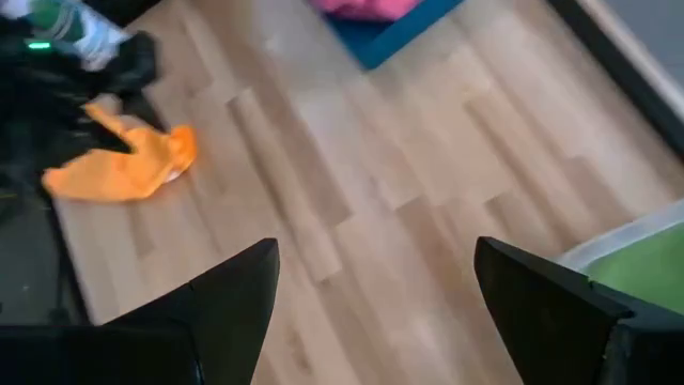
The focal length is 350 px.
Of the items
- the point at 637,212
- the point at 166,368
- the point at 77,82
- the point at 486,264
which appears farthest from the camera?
the point at 637,212

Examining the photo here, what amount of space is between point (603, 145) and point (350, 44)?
1.047 ft

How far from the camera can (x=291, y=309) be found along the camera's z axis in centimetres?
42.7

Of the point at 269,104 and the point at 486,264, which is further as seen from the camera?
the point at 269,104

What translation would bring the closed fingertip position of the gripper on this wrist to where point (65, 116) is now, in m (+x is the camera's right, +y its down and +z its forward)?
(-0.238, -0.081, 0.167)

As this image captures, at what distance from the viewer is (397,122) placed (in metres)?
0.428

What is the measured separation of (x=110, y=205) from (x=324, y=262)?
34.4 cm

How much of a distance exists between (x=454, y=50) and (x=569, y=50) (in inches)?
4.94

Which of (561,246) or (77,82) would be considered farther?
(561,246)

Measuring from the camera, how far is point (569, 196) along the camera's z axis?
372 mm

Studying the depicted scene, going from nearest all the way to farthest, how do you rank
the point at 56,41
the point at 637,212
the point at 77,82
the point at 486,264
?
the point at 486,264 < the point at 77,82 < the point at 637,212 < the point at 56,41

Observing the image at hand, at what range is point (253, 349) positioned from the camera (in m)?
0.086

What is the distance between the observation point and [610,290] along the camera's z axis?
7.0 centimetres

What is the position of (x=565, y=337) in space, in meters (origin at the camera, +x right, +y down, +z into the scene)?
(0.043, 0.028, 0.068)

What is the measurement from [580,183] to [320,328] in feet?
1.101

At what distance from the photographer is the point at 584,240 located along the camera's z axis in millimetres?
363

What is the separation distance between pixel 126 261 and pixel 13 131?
0.895 feet

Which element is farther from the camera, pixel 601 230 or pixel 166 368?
pixel 601 230

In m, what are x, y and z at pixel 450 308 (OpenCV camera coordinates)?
(0.113, 0.127, 0.385)

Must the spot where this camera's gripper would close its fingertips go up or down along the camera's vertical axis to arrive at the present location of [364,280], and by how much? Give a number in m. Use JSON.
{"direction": "down", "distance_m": 0.084}

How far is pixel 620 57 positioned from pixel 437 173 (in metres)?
0.226

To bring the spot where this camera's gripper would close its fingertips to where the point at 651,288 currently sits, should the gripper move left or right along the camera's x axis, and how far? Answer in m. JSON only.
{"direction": "right", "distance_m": 0.216}

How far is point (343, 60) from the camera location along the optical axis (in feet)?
1.500

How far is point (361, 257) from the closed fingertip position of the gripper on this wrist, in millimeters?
312

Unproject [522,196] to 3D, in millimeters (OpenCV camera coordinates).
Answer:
(192, 2, 384)

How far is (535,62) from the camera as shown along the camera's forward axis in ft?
1.309

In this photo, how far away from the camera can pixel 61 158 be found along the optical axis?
0.290 m
